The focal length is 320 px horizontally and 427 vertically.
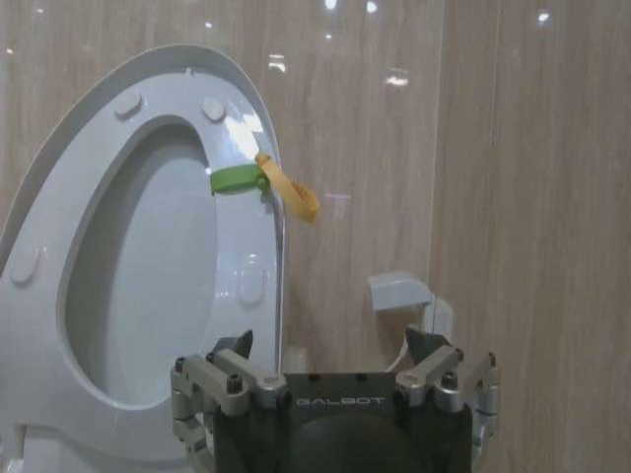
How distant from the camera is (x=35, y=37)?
748 mm

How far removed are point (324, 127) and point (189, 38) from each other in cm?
35.6

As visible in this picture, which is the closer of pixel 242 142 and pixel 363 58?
pixel 242 142

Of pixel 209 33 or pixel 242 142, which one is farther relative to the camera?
pixel 209 33

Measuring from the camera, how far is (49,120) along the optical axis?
74.3 centimetres

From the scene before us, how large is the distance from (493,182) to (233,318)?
42.8cm

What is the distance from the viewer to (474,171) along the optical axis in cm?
57.8

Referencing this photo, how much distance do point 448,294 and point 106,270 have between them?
1.946 ft

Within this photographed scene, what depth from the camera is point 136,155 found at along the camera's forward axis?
18.48 inches

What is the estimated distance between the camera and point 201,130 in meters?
0.446

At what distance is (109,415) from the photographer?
0.388 m

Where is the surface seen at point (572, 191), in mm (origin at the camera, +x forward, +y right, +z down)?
(336, 272, -41)

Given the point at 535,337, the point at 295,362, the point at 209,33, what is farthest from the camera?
the point at 209,33

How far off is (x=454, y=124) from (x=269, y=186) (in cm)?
48.1

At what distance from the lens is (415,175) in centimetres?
70.0

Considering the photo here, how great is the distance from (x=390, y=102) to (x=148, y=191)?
51.2 cm

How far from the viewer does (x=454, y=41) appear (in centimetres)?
71.1

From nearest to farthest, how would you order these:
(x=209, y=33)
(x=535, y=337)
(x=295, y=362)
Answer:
(x=535, y=337)
(x=295, y=362)
(x=209, y=33)

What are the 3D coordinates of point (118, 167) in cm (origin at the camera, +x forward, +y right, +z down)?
(45.5, -28.7, -8.2)

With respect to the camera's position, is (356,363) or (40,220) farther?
(356,363)

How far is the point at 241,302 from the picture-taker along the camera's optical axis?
35.7cm

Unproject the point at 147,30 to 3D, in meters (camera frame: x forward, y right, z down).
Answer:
(0.743, -0.403, -0.377)

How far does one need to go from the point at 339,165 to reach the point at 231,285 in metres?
0.406
